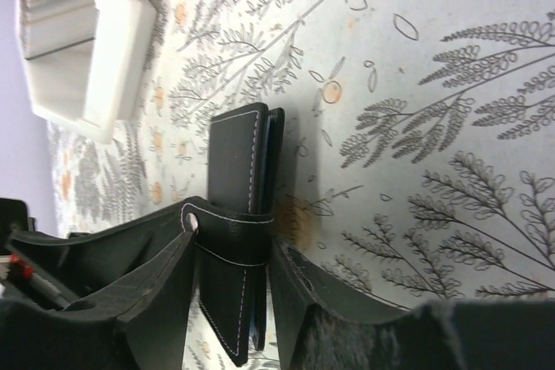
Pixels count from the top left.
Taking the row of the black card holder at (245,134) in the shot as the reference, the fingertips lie below it.
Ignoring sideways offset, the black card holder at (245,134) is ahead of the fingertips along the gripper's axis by 2.8 centimeters.
